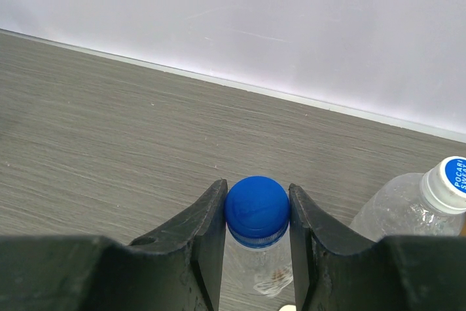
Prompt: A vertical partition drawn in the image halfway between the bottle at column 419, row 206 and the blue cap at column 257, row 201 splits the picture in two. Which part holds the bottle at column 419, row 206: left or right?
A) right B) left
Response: A

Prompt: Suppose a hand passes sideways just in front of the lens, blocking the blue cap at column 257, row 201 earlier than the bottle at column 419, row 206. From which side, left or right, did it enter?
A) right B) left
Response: B

